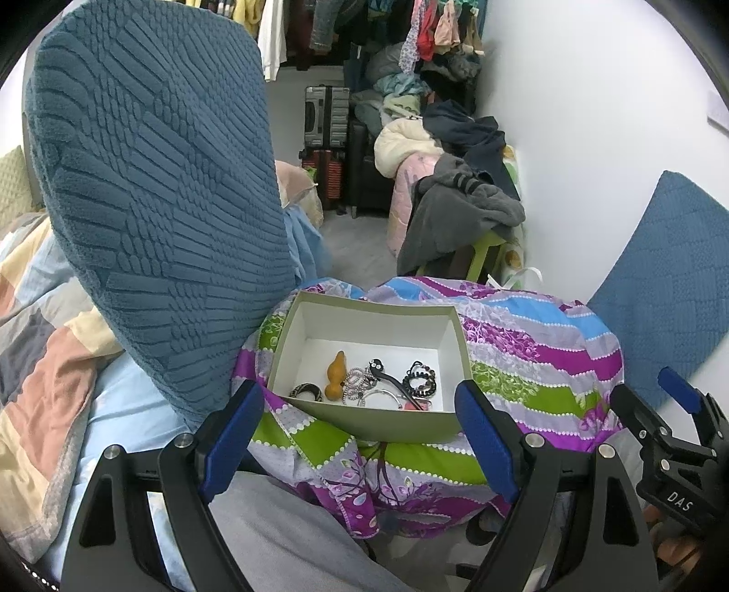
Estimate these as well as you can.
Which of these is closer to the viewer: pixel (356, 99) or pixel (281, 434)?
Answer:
Pixel (281, 434).
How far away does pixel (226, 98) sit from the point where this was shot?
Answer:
~8.6 inches.
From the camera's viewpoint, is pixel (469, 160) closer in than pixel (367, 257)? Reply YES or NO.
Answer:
YES.
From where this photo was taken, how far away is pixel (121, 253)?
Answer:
~4.8 inches.
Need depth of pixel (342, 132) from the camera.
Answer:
~56.1 inches.
